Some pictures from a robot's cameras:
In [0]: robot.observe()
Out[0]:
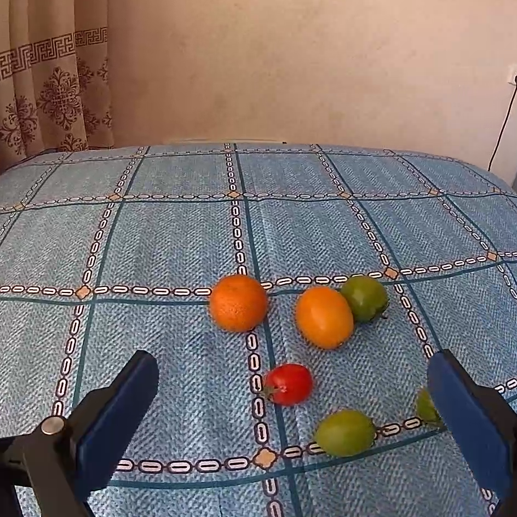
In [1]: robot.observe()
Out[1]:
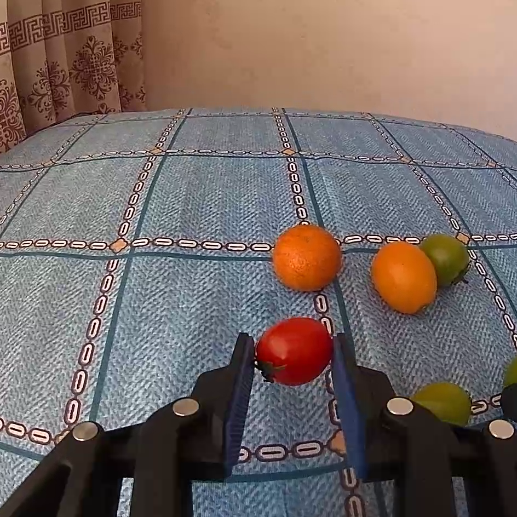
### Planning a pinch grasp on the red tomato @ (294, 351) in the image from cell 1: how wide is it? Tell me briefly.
Maybe 0.027 meters.

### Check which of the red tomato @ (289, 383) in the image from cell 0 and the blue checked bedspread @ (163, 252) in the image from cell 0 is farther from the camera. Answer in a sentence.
The blue checked bedspread is farther.

